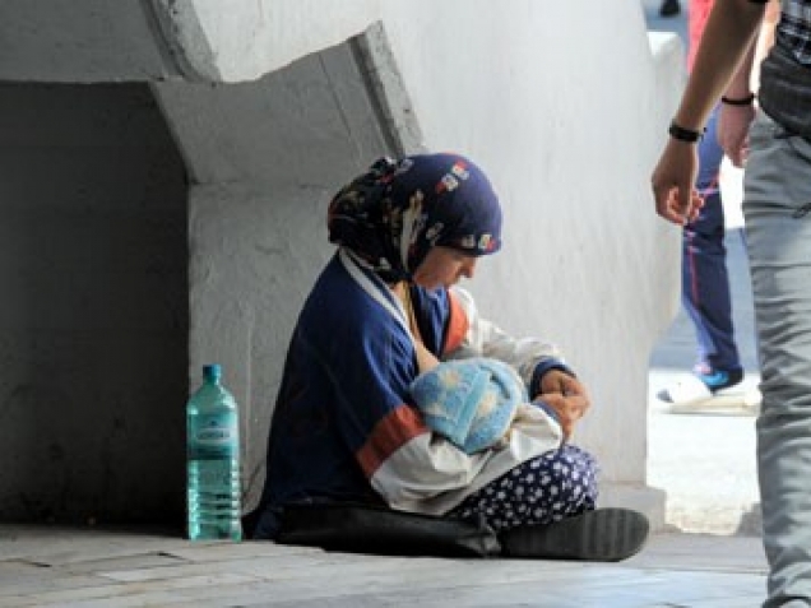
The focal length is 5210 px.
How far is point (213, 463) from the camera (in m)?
11.359
